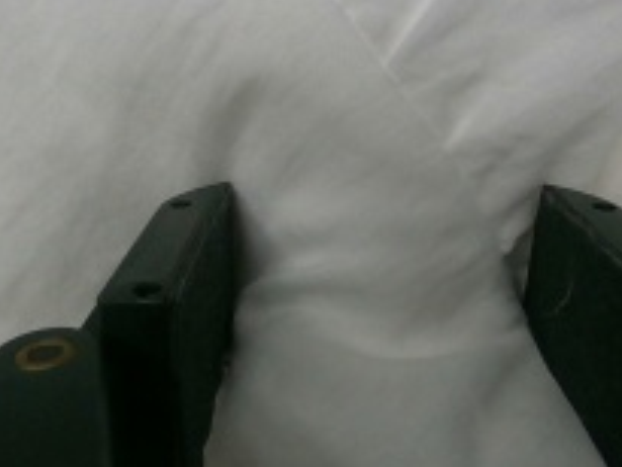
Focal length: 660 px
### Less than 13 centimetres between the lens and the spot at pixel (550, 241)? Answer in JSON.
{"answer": true}

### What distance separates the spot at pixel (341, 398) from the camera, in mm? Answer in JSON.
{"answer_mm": 113}

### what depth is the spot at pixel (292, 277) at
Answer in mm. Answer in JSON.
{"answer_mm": 129}

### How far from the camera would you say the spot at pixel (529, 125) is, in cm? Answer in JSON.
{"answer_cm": 12.5}

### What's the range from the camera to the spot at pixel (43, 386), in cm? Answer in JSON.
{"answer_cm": 6.6}

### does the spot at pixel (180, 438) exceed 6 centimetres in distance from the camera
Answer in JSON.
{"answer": true}

